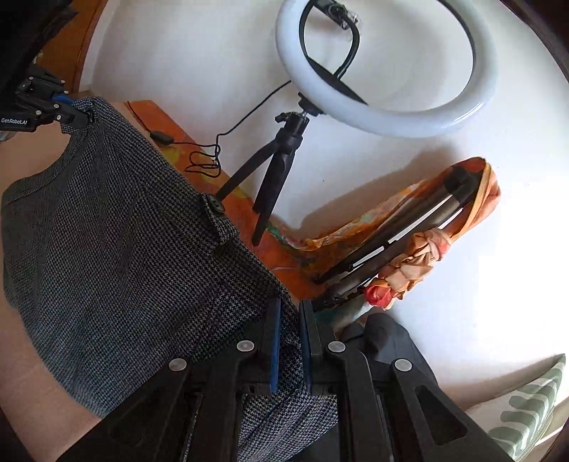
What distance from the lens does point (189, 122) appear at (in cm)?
40.1

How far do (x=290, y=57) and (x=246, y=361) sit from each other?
263 mm

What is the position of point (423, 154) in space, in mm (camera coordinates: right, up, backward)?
(179, 118, -228)

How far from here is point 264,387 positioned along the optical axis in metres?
0.065

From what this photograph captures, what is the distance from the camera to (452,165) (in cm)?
18.9

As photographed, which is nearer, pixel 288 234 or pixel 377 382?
pixel 377 382

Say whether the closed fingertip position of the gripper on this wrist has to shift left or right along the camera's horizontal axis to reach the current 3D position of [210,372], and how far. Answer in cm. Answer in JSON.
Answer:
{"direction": "left", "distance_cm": 2.7}

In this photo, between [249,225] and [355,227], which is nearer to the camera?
[355,227]

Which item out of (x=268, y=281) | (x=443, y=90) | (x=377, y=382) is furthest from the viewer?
(x=443, y=90)

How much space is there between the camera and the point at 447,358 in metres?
0.317

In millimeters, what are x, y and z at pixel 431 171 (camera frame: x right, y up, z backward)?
(190, 97, -230)

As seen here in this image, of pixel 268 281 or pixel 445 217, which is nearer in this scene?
pixel 268 281

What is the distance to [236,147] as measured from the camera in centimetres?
37.2

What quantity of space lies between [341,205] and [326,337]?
26.5 cm

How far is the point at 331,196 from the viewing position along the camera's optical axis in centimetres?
32.6

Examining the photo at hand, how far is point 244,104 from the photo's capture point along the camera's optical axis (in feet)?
1.061

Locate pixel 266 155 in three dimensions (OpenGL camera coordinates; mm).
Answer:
(-25, 109, -250)

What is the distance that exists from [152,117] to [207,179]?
0.255 m

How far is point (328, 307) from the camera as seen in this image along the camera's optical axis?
0.996 ft

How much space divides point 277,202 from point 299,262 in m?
0.111

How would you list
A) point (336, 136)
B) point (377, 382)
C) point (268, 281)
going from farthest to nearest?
point (336, 136) > point (268, 281) > point (377, 382)

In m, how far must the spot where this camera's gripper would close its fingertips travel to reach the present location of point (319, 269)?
0.236

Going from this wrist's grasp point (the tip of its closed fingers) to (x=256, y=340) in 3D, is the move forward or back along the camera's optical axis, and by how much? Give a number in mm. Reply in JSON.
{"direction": "back", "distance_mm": 44}

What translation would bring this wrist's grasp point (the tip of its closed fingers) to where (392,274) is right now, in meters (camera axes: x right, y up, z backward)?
(0.114, 0.005, -0.089)

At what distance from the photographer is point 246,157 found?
1.223 ft

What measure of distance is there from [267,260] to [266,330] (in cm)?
25.2

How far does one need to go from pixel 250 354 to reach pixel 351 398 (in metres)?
0.041
